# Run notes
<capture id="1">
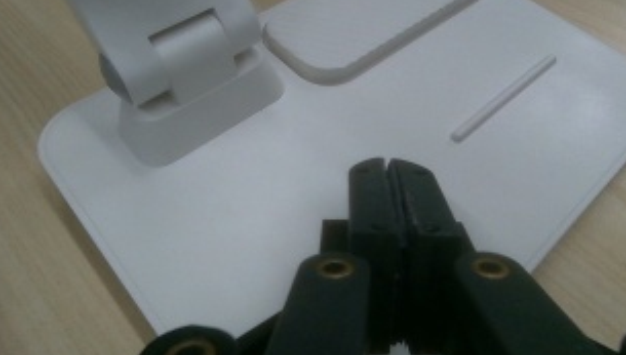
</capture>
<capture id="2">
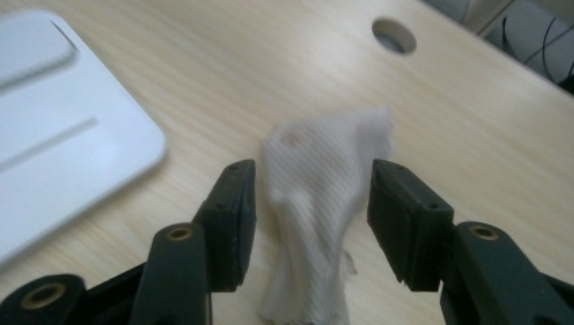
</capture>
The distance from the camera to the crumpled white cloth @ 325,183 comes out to 0.15 meters.
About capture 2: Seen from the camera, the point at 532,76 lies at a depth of 0.33 meters.
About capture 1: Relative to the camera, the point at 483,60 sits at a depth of 0.15 meters.
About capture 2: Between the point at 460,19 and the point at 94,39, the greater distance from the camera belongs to the point at 460,19.
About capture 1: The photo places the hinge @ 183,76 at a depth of 0.11 meters.
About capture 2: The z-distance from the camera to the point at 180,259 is 0.06 meters.
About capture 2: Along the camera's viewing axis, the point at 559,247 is 0.23 meters out.
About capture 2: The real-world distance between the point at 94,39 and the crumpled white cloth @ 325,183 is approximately 0.19 meters.
